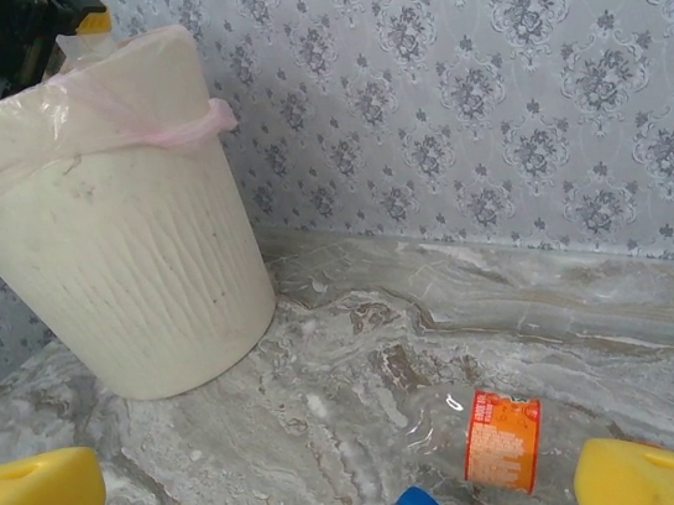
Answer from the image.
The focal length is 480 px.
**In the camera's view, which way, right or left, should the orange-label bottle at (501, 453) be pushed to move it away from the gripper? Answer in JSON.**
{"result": "right"}

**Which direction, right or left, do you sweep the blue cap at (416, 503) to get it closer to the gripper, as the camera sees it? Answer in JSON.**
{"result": "left"}

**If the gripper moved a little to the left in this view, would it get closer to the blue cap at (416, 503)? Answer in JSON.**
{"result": "no"}

